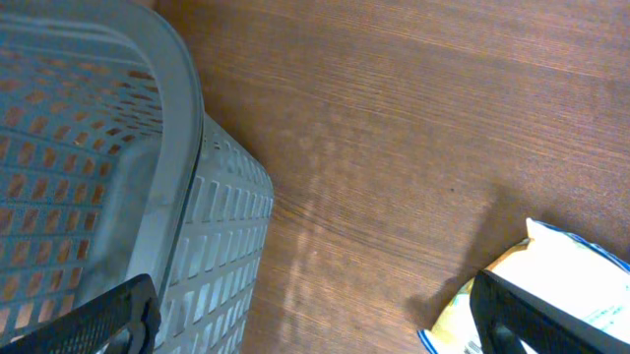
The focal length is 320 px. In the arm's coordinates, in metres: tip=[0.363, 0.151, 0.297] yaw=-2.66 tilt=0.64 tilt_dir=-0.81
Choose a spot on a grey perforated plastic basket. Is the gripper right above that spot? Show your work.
Grey perforated plastic basket: at (136, 192)
Spot straight below the gripper: (365, 244)
Gap right in the image ≈ -0.309 m
Gap up in the image ≈ 0.065 m
Image right, in the arm's axes = (cos(yaw), sin(yaw)) = (cos(-2.66), sin(-2.66)) = (-0.886, -0.463)
Image up, in the arm's axes = (-sin(yaw), cos(yaw)) = (0.463, -0.886)
Move = gap right × image right + gap up × image up = -0.309 × (-0.886, -0.463) + 0.065 × (0.463, -0.886) = (0.304, 0.085) m
Goal = tip + move = (0.363, 0.151) + (0.304, 0.085) = (0.667, 0.236) m
Length of the move = √(0.304² + 0.085²) = 0.316 m
Lined up (within 0.02 m)? 0.316 ≥ 0.02, so no
